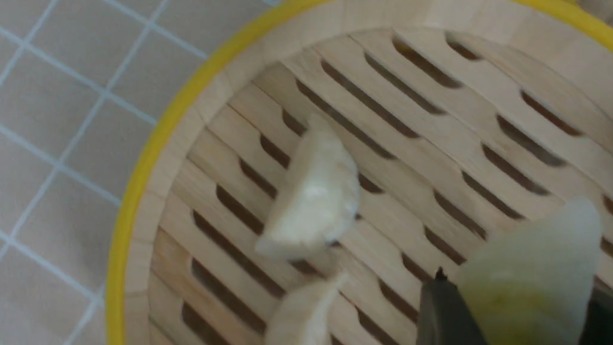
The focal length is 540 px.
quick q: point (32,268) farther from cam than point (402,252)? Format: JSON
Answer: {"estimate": true}
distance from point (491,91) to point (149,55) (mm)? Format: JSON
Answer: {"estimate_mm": 162}
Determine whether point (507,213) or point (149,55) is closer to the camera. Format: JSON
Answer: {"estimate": "point (507,213)"}
